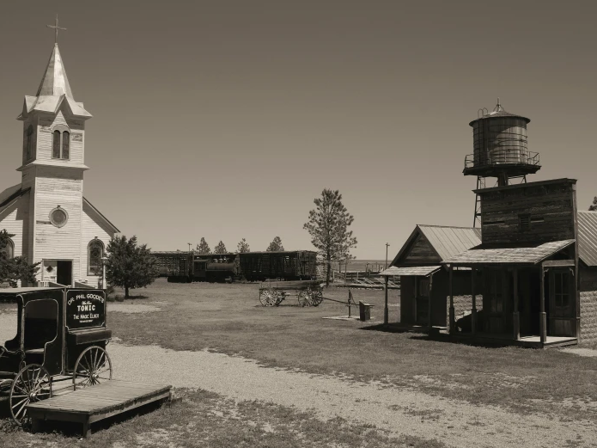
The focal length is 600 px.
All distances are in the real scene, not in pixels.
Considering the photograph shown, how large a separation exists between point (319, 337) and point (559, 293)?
8.51 metres

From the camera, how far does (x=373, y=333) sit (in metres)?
22.5

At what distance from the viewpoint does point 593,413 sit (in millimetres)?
10558

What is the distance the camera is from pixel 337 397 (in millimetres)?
11836

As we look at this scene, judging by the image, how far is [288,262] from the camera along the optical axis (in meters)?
58.8

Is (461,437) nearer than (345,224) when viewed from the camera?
Yes

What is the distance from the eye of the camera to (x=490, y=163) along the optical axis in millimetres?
29116

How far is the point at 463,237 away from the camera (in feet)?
85.0

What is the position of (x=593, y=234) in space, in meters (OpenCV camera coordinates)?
(11.22, 0.39, 22.63)

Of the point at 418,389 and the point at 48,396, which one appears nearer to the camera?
the point at 48,396

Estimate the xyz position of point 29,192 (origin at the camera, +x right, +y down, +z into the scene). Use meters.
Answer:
(-18.02, -2.13, 39.92)

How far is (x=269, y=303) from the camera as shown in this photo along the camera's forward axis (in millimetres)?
35873

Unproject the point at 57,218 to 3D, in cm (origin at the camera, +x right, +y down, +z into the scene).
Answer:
(-1618, -34, 4008)

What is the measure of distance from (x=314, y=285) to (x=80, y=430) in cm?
2709

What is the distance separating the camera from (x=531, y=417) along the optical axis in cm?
1027

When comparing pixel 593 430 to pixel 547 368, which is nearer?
pixel 593 430

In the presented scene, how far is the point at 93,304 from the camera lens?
466 inches

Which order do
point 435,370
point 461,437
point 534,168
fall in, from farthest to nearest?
point 534,168, point 435,370, point 461,437

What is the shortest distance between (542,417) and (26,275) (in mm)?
32019

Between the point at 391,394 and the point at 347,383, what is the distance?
1.43 metres

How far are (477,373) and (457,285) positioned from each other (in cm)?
987

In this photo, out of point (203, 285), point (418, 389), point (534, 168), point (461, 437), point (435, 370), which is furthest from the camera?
point (203, 285)

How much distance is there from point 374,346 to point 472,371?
4.65 m
